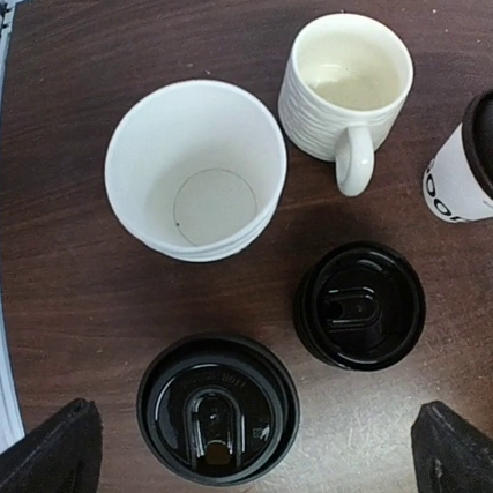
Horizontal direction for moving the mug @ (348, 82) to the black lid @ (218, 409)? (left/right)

Left

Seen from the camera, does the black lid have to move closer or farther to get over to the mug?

Farther

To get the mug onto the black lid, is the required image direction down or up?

Down

